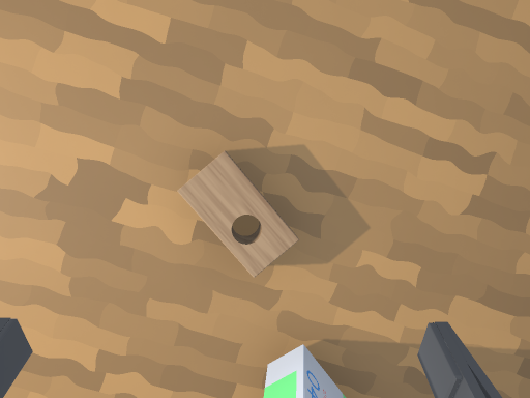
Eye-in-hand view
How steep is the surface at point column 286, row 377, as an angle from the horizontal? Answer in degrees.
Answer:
90 deg
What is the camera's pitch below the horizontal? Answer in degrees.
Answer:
81 deg
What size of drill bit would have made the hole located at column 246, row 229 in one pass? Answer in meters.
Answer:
0.02 m
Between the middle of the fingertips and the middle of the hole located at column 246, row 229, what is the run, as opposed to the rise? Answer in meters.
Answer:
0.01 m
